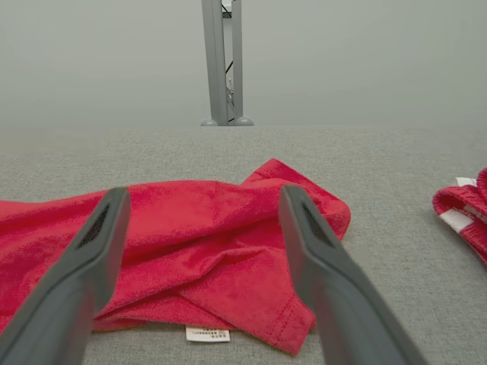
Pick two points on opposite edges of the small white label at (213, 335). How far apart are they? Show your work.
Physical span ~ 2.6 cm
Edge pixels: (185, 333), (230, 337)
Apparent span = sqrt((230 - 185)**2 + (337 - 333)**2) = 45 px
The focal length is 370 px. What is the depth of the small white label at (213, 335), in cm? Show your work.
Distance = focal length * physical span / apparent span = 370 * 2.6 / 45 = 21.4 cm
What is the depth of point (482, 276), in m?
0.24
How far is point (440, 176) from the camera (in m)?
0.34
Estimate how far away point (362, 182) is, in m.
0.33
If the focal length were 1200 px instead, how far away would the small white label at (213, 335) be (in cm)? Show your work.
Distance = focal length * physical span / apparent span = 1200 * 2.6 / 45 = 69.3 cm
